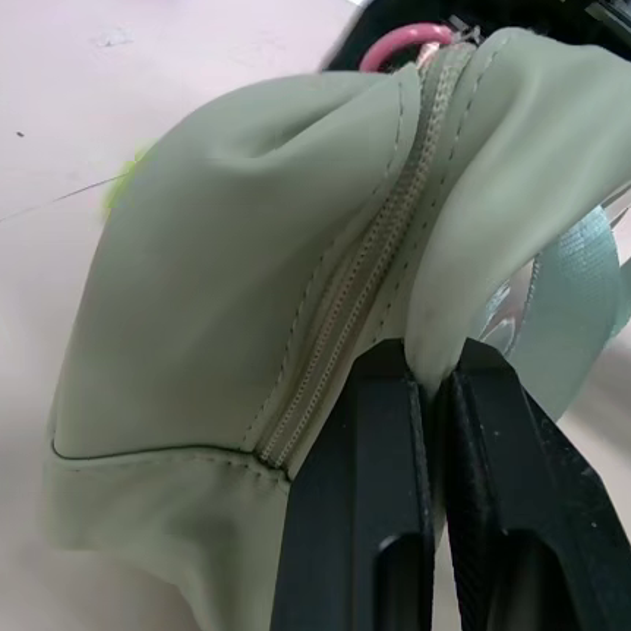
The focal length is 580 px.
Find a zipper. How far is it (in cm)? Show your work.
Pixel: (347, 299)
Edges: (276, 467), (460, 44)
Size in the image = sqrt((460 - 276)**2 + (467 - 44)**2) = 461 px
True size ~ 8.3 cm
Depth = focal length * true size / size in the image = 580 * 8.3 / 461 = 10.4 cm
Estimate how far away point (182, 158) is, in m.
0.090
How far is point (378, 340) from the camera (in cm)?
10.0
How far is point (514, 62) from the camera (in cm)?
9.1
